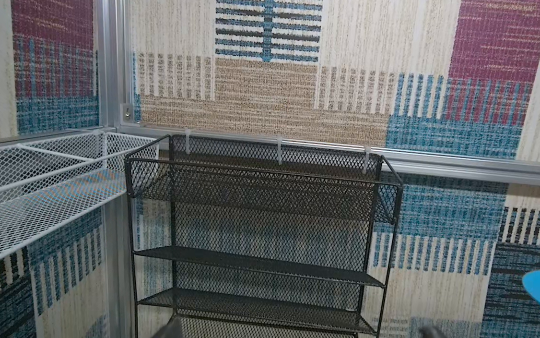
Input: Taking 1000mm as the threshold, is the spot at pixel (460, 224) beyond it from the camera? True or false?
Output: False.
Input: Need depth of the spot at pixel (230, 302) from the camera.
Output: Around 559mm.
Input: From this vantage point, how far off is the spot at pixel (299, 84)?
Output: Around 498mm.
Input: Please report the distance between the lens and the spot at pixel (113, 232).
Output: Around 568mm.
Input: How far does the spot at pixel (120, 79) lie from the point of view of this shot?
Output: Around 512mm.
